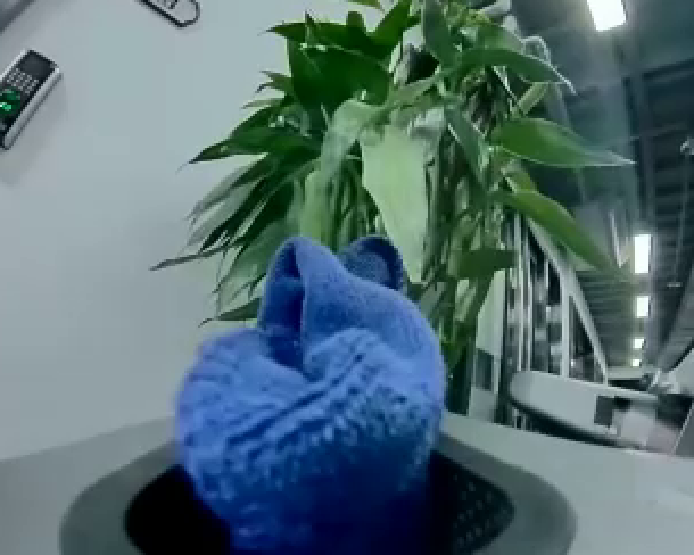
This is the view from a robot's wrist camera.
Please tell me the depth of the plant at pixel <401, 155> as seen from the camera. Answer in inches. 9.7 inches
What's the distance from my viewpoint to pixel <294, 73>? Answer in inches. 18.1 inches
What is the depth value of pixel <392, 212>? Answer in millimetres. 201 millimetres
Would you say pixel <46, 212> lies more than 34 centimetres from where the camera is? yes
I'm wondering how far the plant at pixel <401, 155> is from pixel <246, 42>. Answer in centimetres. 82.8 centimetres
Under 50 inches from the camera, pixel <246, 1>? yes
